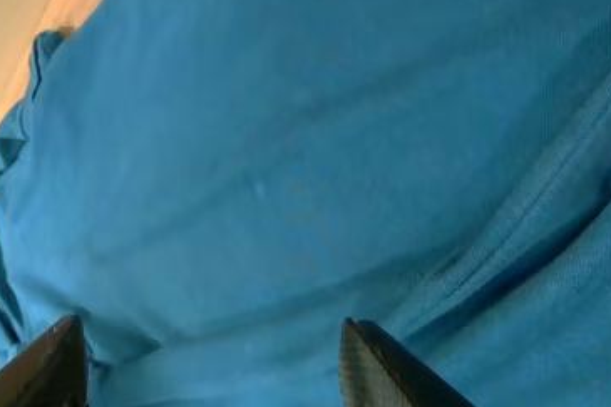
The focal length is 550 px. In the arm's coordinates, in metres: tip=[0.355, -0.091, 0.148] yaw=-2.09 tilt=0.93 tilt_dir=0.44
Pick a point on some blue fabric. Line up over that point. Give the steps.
Blue fabric: pixel (392, 113)
Spot straight below the gripper: (543, 254)
Offset right in the image: about -0.063 m
Offset up in the image: about 0.057 m
Image right, in the arm's axes = (cos(yaw), sin(yaw)) = (cos(-2.09), sin(-2.09)) = (-0.496, -0.868)
Image up, in the arm's axes = (-sin(yaw), cos(yaw)) = (0.868, -0.496)
Move = offset right * image right + offset up * image up = -0.063 * (-0.496, -0.868) + 0.057 * (0.868, -0.496) = (0.081, 0.026) m
Target = tip + move = (0.355, -0.091) + (0.081, 0.026) = (0.436, -0.065) m
Distance to move = sqrt(0.081^2 + 0.026^2) = 0.085 m
Lined up to begin with (within 0.02 m)? 0.085 >= 0.02, so no
